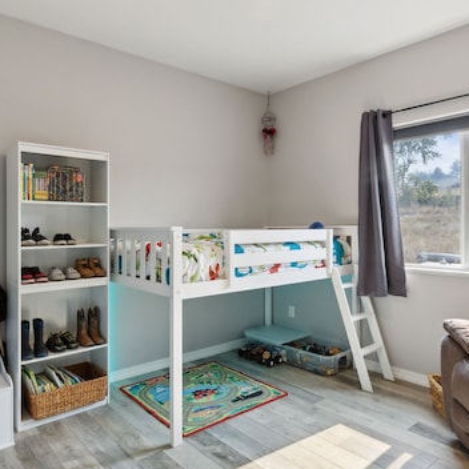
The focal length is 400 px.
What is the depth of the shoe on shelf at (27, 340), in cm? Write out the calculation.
Endpoints: (26, 319), (27, 360)
Physical size ~ 24.7 cm
Apparent size = sqrt((27 - 26)**2 + (360 - 319)**2) = 41 px
Depth = focal length * physical size / apparent size = 400 * 24.7 / 41 = 241.0 cm
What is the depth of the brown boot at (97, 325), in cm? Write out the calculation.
Endpoints: (91, 306), (98, 344)
Physical size ~ 26.2 cm
Apparent size = sqrt((98 - 91)**2 + (344 - 306)**2) = 39 px
Depth = focal length * physical size / apparent size = 400 * 26.2 / 39 = 268.7 cm
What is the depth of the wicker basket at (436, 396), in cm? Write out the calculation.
Endpoints: (435, 374), (440, 415)
Physical size ~ 25.4 cm
Apparent size = sqrt((440 - 435)**2 + (415 - 374)**2) = 41 px
Depth = focal length * physical size / apparent size = 400 * 25.4 / 41 = 247.8 cm
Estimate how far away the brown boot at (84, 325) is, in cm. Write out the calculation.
Endpoints: (78, 309), (87, 347)
Physical size ~ 25.9 cm
Apparent size = sqrt((87 - 78)**2 + (347 - 309)**2) = 39 px
Depth = focal length * physical size / apparent size = 400 * 25.9 / 39 = 265.6 cm
